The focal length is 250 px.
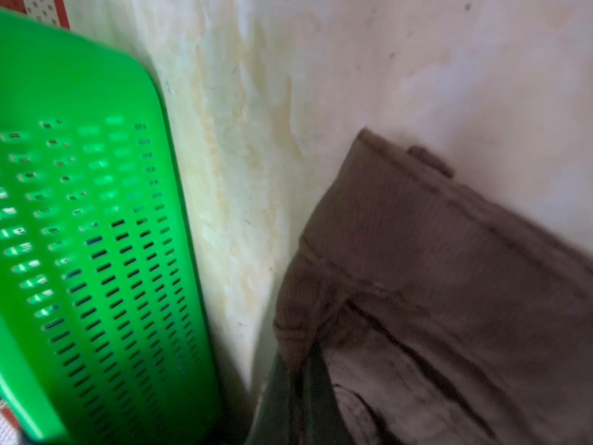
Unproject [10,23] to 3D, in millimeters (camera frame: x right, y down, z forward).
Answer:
(-105, -68, 89)

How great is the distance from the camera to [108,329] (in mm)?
134

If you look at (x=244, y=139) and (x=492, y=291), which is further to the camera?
(x=244, y=139)

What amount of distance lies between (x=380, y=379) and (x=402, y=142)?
7.7 cm

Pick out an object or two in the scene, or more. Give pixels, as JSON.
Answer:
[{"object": "waistband", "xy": [400, 200]}]

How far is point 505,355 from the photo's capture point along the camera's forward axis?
0.07 metres

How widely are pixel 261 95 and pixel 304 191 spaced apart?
0.129 feet

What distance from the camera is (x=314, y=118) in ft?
0.28

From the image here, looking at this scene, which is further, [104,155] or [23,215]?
[104,155]

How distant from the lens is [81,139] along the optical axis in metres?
0.11

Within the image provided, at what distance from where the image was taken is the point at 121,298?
13.7 centimetres

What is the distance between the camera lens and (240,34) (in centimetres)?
9.6

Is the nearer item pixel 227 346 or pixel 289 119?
pixel 289 119

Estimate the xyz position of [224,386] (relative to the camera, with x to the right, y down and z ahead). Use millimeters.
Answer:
(-64, 137, 223)

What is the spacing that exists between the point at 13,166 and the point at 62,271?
0.04 metres

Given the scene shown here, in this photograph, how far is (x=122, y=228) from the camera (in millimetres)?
132

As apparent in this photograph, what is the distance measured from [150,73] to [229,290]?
133mm

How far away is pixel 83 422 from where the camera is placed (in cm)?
12.7
